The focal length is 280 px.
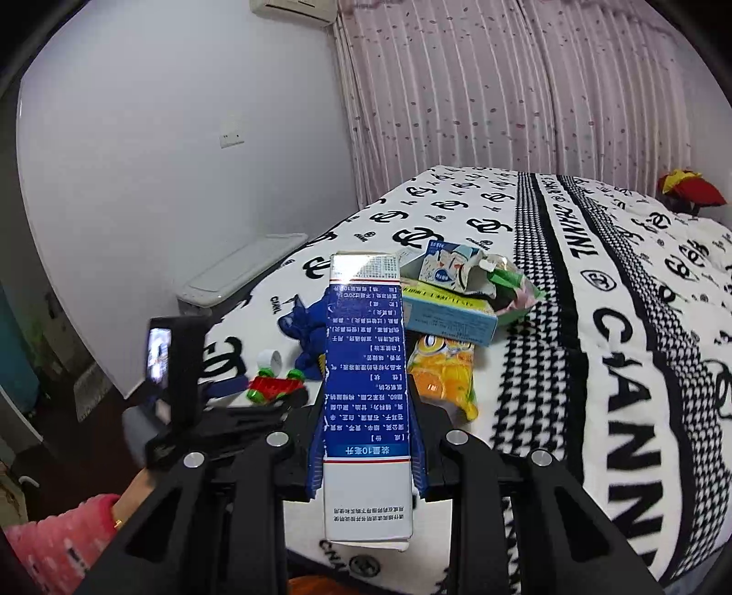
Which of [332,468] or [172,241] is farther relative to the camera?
[172,241]

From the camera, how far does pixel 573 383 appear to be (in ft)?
0.735

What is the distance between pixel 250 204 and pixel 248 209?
0.034m

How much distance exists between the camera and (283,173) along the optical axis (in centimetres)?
165.5

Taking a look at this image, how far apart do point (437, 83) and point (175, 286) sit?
226.6cm

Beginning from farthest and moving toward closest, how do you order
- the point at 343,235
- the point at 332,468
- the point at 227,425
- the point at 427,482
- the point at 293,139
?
the point at 293,139 > the point at 343,235 > the point at 227,425 > the point at 332,468 > the point at 427,482

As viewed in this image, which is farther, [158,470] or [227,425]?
[227,425]

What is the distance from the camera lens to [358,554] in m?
0.170

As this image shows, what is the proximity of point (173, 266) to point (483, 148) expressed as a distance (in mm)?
2218

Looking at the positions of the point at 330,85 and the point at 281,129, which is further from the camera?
the point at 330,85

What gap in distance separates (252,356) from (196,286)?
1.059 m

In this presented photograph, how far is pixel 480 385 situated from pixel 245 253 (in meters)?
1.414

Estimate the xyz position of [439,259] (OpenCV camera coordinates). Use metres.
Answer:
(0.082, -0.067, 0.313)

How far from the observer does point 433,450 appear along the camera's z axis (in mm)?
76

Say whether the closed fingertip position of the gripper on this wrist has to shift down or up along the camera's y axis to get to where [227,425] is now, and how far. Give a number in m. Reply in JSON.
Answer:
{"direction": "down", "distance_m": 0.040}

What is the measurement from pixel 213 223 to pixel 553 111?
2367mm

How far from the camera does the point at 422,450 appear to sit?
0.077 meters

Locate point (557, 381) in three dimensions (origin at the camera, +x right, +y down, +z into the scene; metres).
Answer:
(0.191, 0.063, 0.234)

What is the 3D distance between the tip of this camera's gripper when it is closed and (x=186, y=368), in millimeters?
130

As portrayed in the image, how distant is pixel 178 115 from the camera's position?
892 millimetres

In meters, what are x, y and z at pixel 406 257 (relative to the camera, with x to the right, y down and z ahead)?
(0.051, -0.080, 0.365)

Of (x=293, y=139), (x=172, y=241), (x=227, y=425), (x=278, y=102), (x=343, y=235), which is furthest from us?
(x=293, y=139)

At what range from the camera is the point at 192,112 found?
0.953 m

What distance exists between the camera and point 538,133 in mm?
1416

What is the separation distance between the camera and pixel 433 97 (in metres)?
1.653

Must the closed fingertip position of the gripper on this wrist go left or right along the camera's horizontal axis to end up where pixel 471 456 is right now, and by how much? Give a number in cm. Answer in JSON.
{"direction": "right", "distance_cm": 2.8}

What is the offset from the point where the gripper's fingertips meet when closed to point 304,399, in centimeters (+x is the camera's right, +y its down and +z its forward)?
(-6.2, 4.0, 12.6)
